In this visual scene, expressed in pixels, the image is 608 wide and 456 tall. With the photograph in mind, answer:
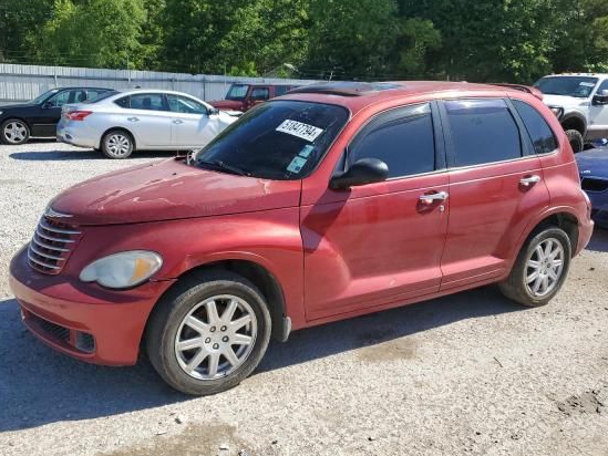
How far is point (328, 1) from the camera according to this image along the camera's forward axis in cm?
3479

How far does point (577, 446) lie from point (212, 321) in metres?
2.13

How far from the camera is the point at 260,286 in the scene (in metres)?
3.81

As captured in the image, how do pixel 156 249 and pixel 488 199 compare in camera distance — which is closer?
pixel 156 249

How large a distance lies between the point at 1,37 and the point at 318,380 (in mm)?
40492

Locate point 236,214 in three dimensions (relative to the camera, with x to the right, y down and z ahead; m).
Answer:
(-0.40, -0.08, 3.60)

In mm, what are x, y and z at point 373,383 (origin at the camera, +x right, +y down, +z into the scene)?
(446, 995, 3890)

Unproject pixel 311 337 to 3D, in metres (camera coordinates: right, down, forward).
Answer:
(0.06, 0.82, 4.57)

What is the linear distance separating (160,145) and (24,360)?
9838 mm

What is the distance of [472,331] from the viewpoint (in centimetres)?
476

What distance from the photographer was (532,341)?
4621 mm

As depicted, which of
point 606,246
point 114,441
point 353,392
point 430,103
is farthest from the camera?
point 606,246

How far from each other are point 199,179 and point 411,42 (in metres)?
30.4

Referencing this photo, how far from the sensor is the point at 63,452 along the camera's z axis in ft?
10.1

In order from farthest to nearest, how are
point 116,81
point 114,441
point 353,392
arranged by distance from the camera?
point 116,81 > point 353,392 > point 114,441

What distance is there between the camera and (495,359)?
14.1 ft

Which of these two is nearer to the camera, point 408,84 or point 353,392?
point 353,392

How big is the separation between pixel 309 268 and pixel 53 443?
1.73 metres

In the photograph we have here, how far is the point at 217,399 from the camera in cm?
363

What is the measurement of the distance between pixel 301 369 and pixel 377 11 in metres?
31.1

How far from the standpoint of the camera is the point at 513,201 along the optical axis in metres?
4.78

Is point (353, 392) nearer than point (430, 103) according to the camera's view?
Yes

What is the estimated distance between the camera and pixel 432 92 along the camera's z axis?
4.54 m
